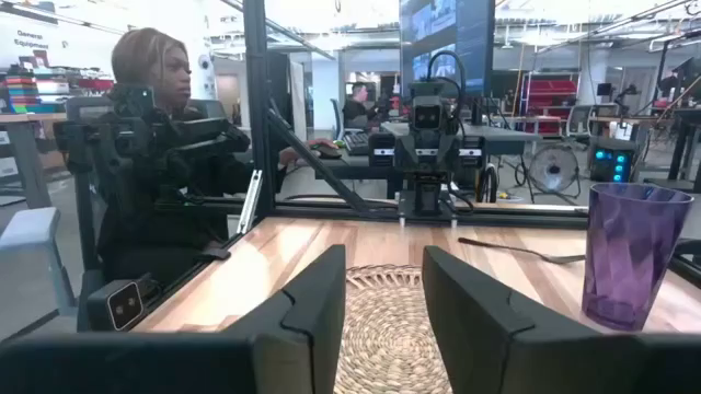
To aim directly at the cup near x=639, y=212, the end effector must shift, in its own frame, down.
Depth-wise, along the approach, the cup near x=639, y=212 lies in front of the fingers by 23 cm.
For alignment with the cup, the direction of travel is right.
